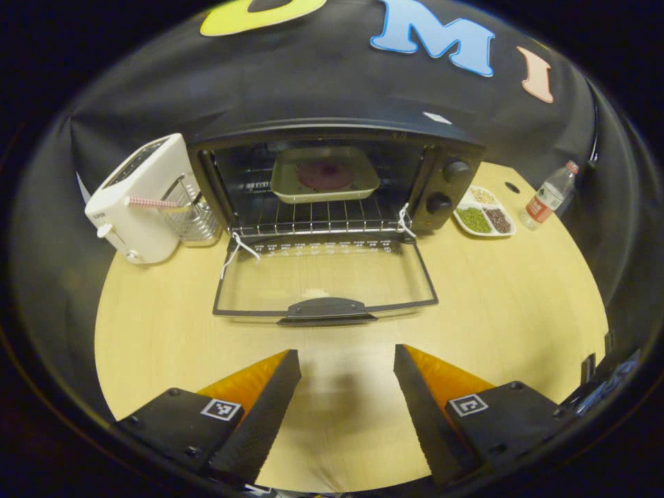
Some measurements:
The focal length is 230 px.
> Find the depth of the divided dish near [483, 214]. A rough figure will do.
376 mm
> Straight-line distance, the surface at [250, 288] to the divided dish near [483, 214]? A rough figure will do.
461 mm
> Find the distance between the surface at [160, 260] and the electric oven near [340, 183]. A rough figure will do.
349 mm
